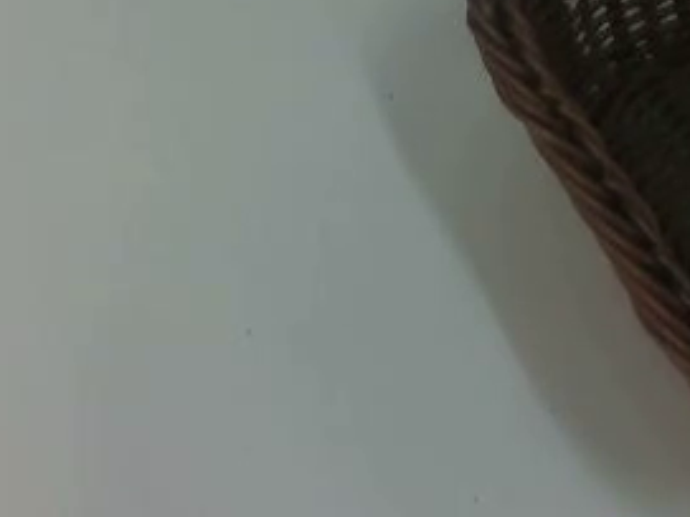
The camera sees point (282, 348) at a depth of 438 millimetres.
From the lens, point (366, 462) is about 421 millimetres away.
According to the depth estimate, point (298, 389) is 432 millimetres from the camera.
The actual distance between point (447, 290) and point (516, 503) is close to 67 millimetres.
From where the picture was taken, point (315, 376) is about 434 millimetres away.
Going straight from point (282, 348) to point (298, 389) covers 13 millimetres.
